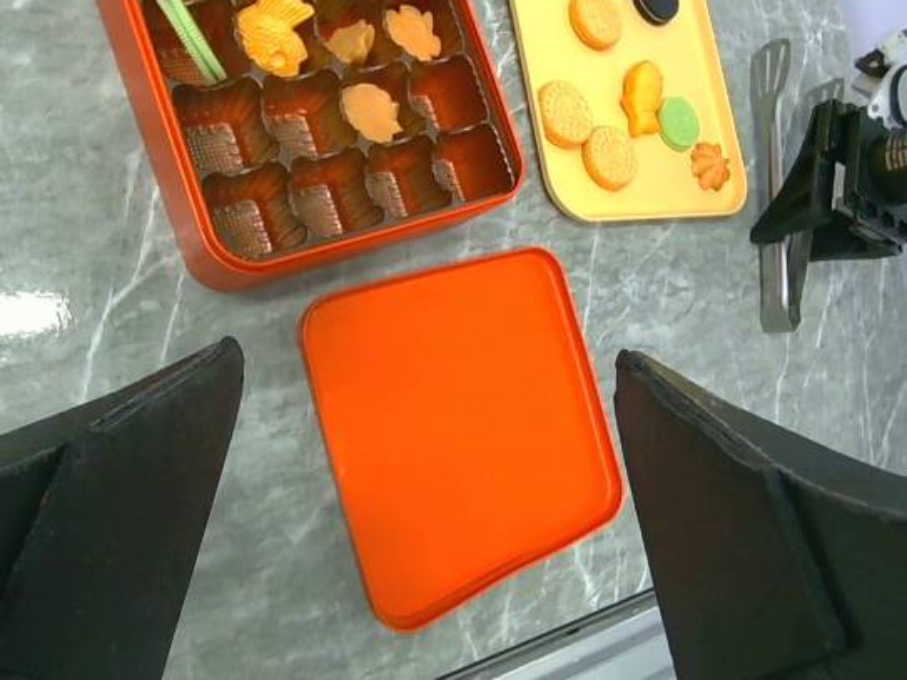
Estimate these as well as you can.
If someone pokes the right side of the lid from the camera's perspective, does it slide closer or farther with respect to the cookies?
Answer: farther
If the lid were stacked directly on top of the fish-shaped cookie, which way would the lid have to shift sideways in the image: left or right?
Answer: right
